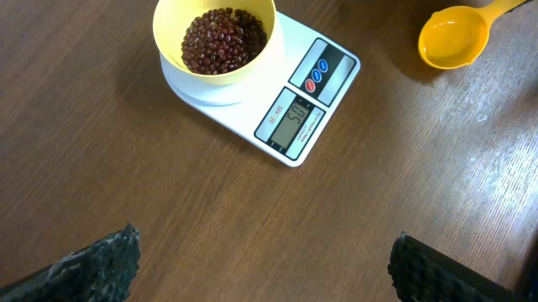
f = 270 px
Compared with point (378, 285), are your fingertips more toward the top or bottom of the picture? Top
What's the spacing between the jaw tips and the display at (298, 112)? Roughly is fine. Roughly 23 centimetres
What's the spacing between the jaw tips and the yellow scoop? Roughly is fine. Roughly 35 centimetres
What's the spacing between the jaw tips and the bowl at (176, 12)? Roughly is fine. Roughly 28 centimetres
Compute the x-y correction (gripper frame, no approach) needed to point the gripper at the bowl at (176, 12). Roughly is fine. Left by 10 centimetres; up by 8 centimetres
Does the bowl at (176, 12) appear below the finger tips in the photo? No
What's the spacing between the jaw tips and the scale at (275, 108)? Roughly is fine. Roughly 23 centimetres
